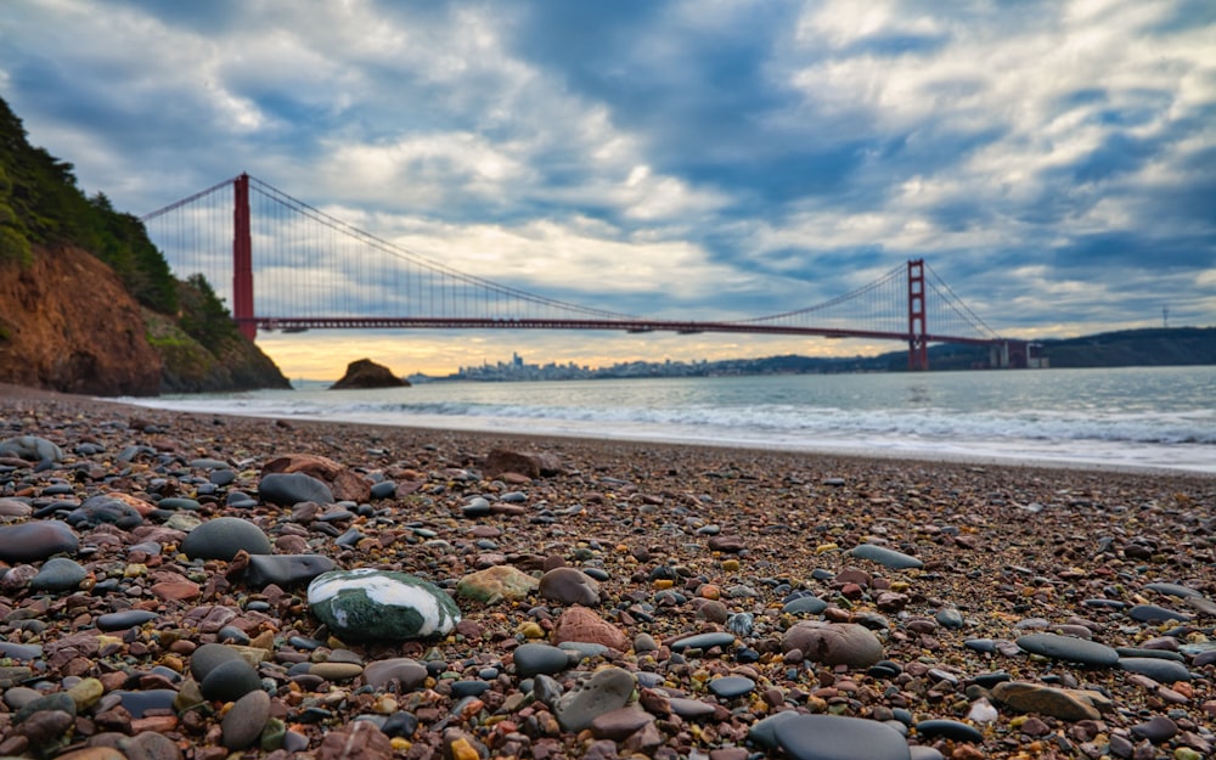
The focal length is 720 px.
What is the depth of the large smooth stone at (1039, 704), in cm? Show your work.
Edges: (990, 694), (1100, 712)
Physical size ~ 9.1 cm
Size in the image = sqrt((1100 - 990)**2 + (712 - 694)**2) = 111 px
Distance from the camera = focal length * physical size / size in the image = 720 * 9.1 / 111 = 59.0 cm
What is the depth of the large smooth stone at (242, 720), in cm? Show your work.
Edges: (266, 692), (226, 747)
Physical size ~ 5.0 cm
Size in the image = sqrt((266 - 226)**2 + (747 - 692)**2) = 68 px
Distance from the camera = focal length * physical size / size in the image = 720 * 5.0 / 68 = 52.9 cm
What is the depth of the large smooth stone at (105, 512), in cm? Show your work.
Edges: (68, 515), (143, 519)
Physical size ~ 10.2 cm
Size in the image = sqrt((143 - 68)**2 + (519 - 515)**2) = 75 px
Distance from the camera = focal length * physical size / size in the image = 720 * 10.2 / 75 = 97.9 cm
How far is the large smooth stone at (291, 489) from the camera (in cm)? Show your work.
Edges: (257, 489), (330, 489)
Physical size ~ 12.5 cm
Size in the image = 330 - 257 = 73 px
Distance from the camera = focal length * physical size / size in the image = 720 * 12.5 / 73 = 123.3 cm
